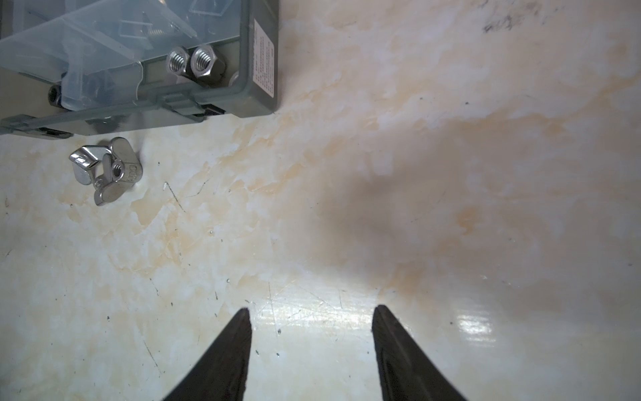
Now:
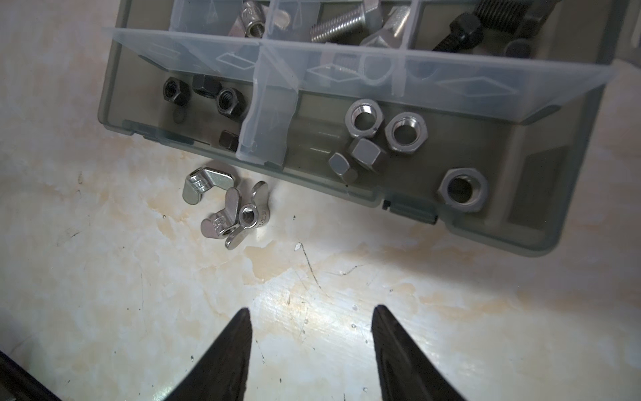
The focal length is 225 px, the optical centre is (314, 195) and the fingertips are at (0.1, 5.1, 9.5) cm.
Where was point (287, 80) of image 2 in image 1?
[120, 52]
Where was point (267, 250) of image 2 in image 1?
[145, 198]
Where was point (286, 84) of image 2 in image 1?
[123, 56]
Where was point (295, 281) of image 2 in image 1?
[167, 215]
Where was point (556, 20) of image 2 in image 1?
out of view
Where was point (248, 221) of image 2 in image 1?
[117, 175]
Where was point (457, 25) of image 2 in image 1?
out of view
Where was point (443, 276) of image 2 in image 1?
[259, 162]
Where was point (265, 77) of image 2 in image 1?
[81, 45]
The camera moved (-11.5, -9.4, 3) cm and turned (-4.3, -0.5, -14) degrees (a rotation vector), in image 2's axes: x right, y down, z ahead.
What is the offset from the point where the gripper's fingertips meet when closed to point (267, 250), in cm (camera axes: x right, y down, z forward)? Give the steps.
Match in image 1: (145, 198)
Lens distortion: small
Without the rotation = (145, 198) rotated by (4.3, 0.5, 14) degrees = (153, 140)
Parallax in x = 153 - 267 = -114 px
Pixels from centre = 153 - 314 = -161 px
Depth = (focal length * move right - pixels from centre * move ahead) / parallax = (225 * (-11.5) - (-161) * 3) / (-114) = (-2587.5 - (-483)) / (-114) = -2104.5 / (-114) = 18.5 cm
Right of the camera: about -3.8 cm
Down from the camera: about 4.2 cm
From the fingertips = (right, down, depth) - fingertips = (-3.8, 4.2, 18.5) - (0.1, 5.1, 9.5) = (-3.9, -0.9, 9.0) cm
Between the fingers? no
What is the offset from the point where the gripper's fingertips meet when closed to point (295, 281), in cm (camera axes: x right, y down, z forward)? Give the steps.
Match in image 1: (167, 215)
Lens distortion: small
Without the rotation = (167, 215) rotated by (4.3, 0.5, 14) degrees = (171, 162)
Parallax in x = 171 - 295 = -124 px
Pixels from centre = 171 - 314 = -143 px
Depth = (focal length * move right - pixels from centre * move ahead) / parallax = (225 * (-11.5) - (-143) * 3) / (-124) = (-2587.5 - (-429)) / (-124) = -2158.5 / (-124) = 17.4 cm
Right of the camera: about -1.5 cm
Down from the camera: about 6.2 cm
From the fingertips = (right, down, depth) - fingertips = (-1.5, 6.2, 17.4) - (0.1, 5.1, 9.5) = (-1.6, 1.1, 7.9) cm
Between the fingers? no
